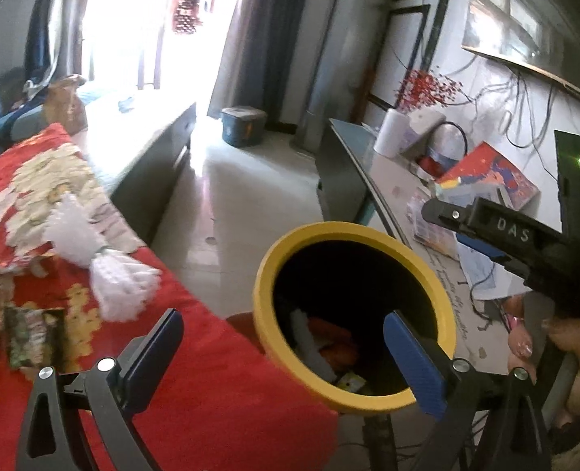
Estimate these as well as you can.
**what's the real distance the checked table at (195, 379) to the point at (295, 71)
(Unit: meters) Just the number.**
checked table not found

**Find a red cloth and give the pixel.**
(213, 387)

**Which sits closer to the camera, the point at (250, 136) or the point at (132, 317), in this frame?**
point at (132, 317)

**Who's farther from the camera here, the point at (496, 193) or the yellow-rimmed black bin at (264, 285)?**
point at (496, 193)

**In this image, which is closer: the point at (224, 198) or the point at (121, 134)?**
point at (121, 134)

